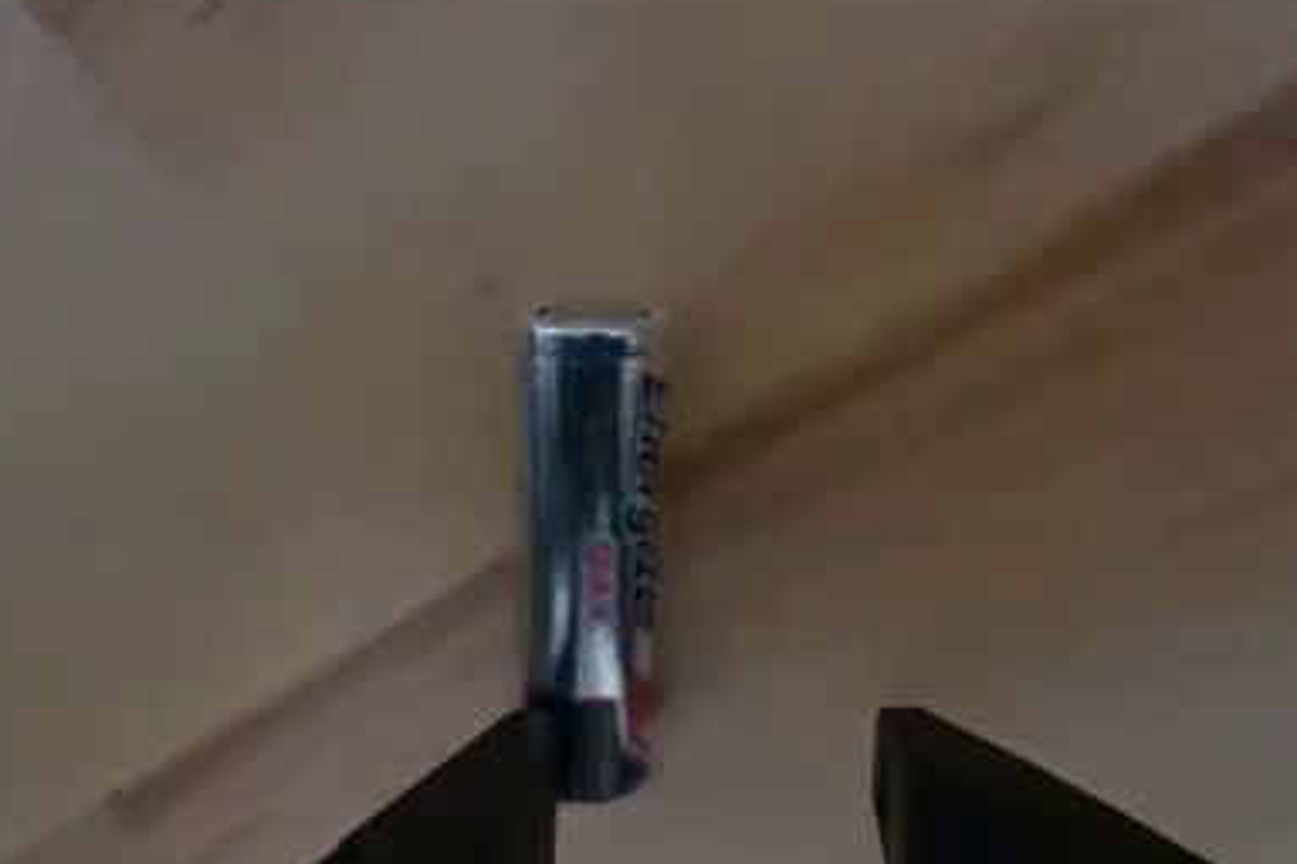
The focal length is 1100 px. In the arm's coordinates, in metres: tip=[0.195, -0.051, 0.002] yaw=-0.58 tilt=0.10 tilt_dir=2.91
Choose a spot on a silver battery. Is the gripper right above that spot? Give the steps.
Silver battery: at (594, 543)
Spot straight below the gripper: (719, 706)
Gap right in the image ≈ -0.013 m
Gap up in the image ≈ 0.023 m
Image right, in the arm's axes = (cos(yaw), sin(yaw)) = (cos(-0.58), sin(-0.58)) = (0.836, -0.548)
Image up, in the arm's axes = (-sin(yaw), cos(yaw)) = (0.548, 0.836)
Move = gap right × image right + gap up × image up = -0.013 × (0.836, -0.548) + 0.023 × (0.548, 0.836) = (0.002, 0.026) m
Goal = tip + move = (0.195, -0.051) + (0.002, 0.026) = (0.197, -0.025) m
Distance to move = √(0.002² + 0.026²) = 0.026 m
Lined up (within 0.02 m)? 0.026 ≥ 0.02, so no
